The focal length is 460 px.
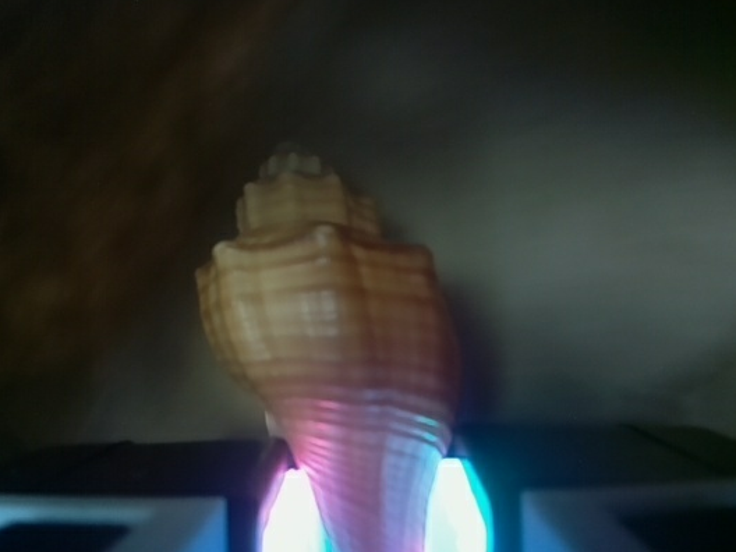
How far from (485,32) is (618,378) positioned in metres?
0.06

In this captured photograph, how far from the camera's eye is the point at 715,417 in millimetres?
64

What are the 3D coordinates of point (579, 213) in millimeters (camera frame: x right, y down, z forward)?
(32, -9, 70)

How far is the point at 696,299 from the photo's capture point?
0.07 m

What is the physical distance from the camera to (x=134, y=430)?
0.317 ft

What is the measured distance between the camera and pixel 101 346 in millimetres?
101

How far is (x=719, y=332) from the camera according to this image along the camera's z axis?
0.06 m

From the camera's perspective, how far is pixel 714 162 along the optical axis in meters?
0.06

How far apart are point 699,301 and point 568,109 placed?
34 mm

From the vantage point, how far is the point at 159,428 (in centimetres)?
9.5

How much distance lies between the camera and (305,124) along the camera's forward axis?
86 mm

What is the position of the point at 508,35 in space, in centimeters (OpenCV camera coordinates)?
(2.2, -3.9, 7.5)

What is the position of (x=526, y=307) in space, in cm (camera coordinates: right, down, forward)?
(2.5, 0.5, 7.2)

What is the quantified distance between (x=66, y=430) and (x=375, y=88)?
0.340 feet

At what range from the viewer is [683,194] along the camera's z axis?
6.5cm

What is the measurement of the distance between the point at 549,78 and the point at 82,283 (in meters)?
0.10

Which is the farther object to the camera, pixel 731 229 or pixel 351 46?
pixel 351 46

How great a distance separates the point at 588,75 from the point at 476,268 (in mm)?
34

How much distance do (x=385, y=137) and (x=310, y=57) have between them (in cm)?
2.2
